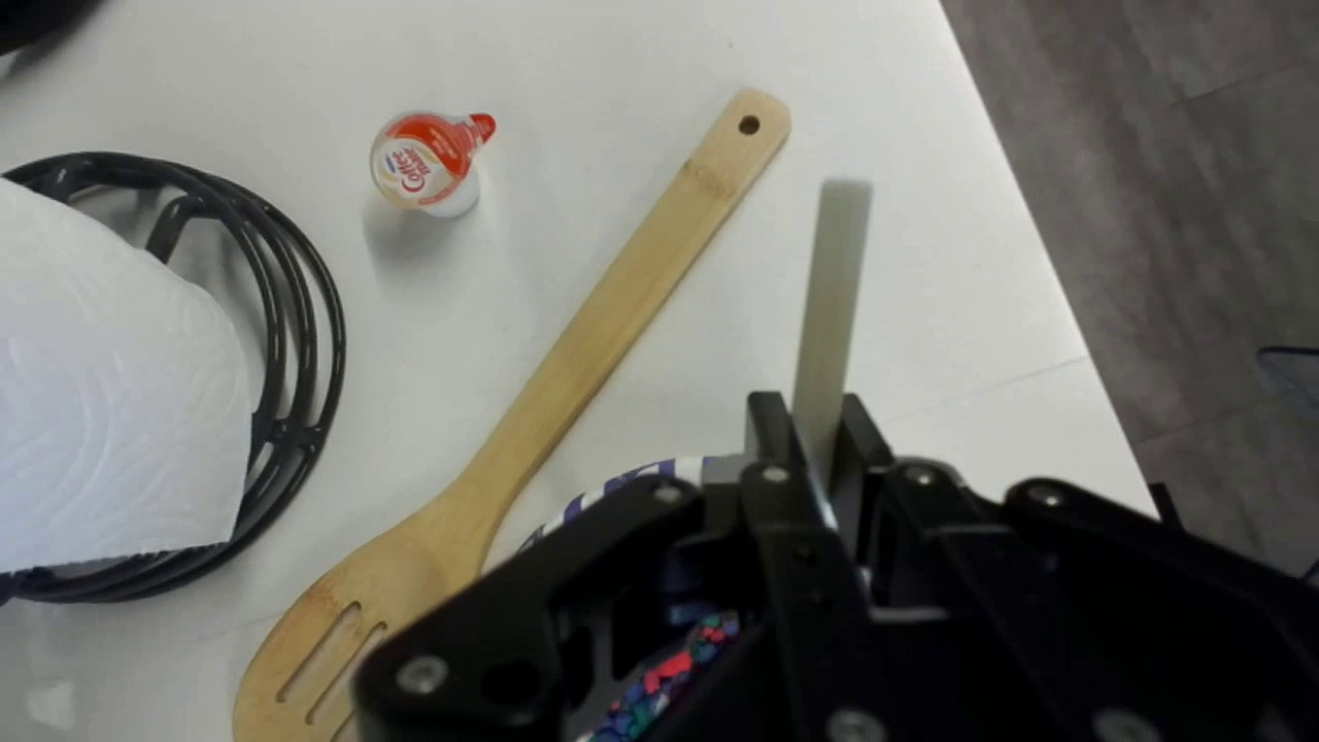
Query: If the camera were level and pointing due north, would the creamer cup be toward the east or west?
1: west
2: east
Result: 1
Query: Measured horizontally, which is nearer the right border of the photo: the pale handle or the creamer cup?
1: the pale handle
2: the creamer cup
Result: 1
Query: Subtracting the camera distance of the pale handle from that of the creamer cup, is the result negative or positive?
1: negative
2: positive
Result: 2
